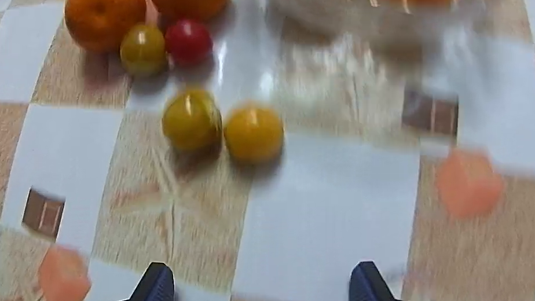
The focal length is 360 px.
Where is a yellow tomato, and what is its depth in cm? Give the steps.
Location: (255, 133)
Opposite edges: (224, 134), (283, 134)
Apparent size = 283 − 224 = 59 px
Actual size ≈ 2.0 cm
Depth = focal length × actual size ÷ apparent size = 360 × 2.0 ÷ 59 = 12.2 cm
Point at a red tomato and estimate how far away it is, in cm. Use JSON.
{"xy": [187, 36], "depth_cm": 13.2}
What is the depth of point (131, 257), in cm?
13.5
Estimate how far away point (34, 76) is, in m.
0.16
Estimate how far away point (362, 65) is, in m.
0.14
